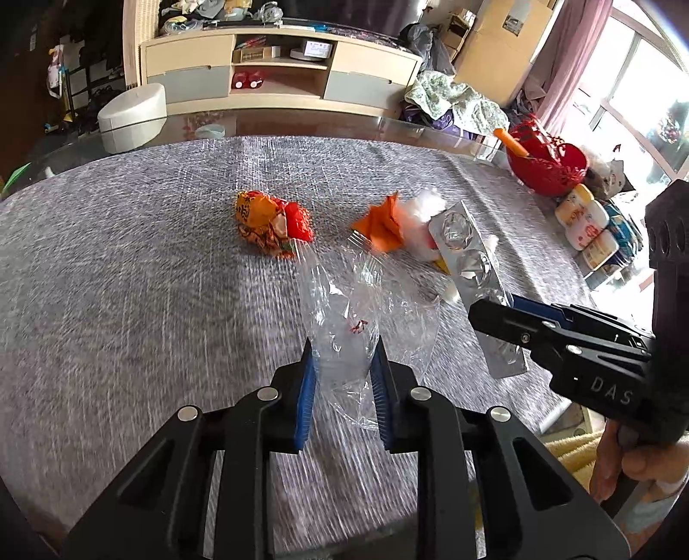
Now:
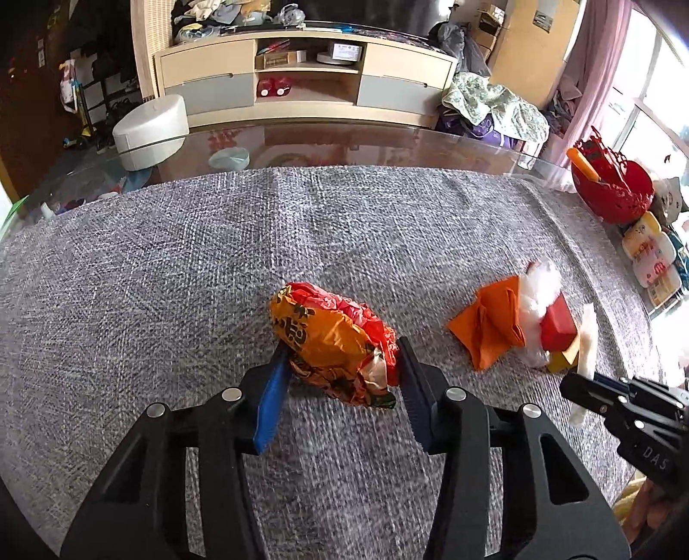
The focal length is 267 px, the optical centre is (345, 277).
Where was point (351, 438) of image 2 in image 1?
[275, 281]
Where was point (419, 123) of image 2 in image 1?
[381, 116]
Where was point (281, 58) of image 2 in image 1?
[257, 53]
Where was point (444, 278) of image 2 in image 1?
[352, 201]
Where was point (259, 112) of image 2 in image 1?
[233, 103]
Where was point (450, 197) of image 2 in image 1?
[370, 158]
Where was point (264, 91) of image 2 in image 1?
[238, 84]
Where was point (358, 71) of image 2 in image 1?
[327, 67]
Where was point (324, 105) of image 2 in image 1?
[293, 98]
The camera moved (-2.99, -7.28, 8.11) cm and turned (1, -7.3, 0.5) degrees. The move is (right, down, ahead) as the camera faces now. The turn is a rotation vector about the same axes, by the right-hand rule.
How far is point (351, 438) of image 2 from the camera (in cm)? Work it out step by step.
Match in image 1: (275, 281)
Lens distortion: too large to triangulate
Depth ~ 11.4 cm
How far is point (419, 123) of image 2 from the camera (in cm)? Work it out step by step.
Match in image 1: (381, 116)
Lens distortion: too large to triangulate
Depth ~ 127.3 cm
